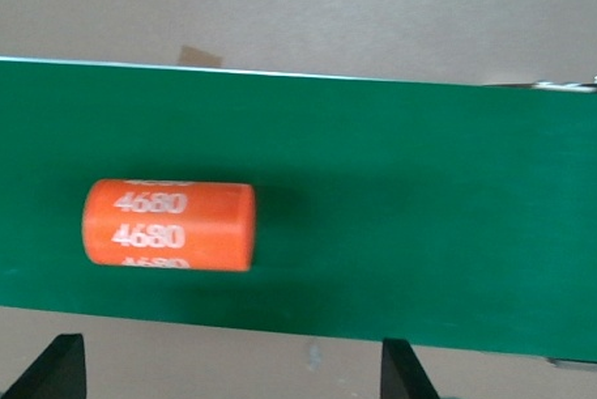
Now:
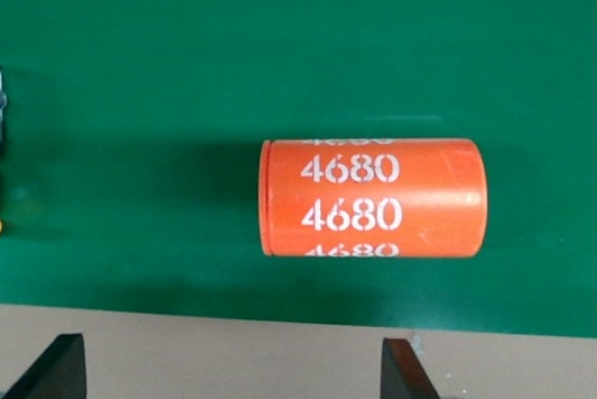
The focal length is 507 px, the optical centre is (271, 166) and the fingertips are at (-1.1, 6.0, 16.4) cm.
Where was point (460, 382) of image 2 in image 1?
[350, 385]
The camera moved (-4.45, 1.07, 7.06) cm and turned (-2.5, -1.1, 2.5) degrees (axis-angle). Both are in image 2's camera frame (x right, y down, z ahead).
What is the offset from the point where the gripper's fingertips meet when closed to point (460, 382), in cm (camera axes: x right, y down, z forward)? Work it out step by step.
Match in image 1: (350, 385)
Lens distortion: small
Without the rotation = (350, 385) rotated by (2.5, 1.1, -2.5) degrees = (367, 356)
Shift in x = 367 - 460 = -93 px
Pixels from centre = 367 - 271 = 96 px
Depth = (focal length · move right - pixels from centre · move ahead) / shift = (507 · (-4.45) - 96 · 7.06) / (-93) = (-2256.15 - 677.76) / (-93) = -2933.91 / (-93) = 31.5 cm
Right of the camera ≈ 11.9 cm
Down from the camera ≈ 13.6 cm
From the fingertips = (right, down, depth) - fingertips = (11.9, 13.6, 31.5) - (-1.1, 6.0, 16.4) = (13.0, 7.6, 15.1) cm
Is that point where the fingertips would close? no
